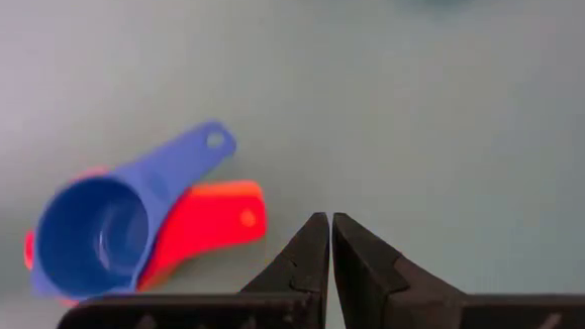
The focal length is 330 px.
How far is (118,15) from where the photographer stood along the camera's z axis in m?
0.285

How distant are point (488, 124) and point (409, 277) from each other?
0.715ft

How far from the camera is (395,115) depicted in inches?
9.65

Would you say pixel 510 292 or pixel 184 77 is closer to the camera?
pixel 510 292

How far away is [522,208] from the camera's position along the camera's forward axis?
0.736 ft

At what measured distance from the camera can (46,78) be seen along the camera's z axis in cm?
28.2

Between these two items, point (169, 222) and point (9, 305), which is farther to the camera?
point (9, 305)

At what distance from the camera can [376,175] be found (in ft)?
0.784

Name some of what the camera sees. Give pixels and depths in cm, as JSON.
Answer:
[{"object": "blue cup", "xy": [94, 232], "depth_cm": 22.6}, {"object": "red cup", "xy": [211, 217], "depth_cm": 19.4}]

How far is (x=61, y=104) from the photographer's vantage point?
276 mm

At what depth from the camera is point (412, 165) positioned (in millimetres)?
237

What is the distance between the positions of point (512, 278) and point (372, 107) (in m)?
0.154

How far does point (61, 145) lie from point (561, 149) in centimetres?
38.4

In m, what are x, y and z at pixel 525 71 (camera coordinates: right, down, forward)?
(0.175, -0.070, 0.241)

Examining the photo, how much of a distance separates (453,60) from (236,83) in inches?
6.64

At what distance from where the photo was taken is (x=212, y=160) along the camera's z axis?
19.9cm

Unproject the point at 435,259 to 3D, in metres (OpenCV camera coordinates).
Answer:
(0.100, 0.067, 0.224)

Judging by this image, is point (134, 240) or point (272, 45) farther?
point (272, 45)
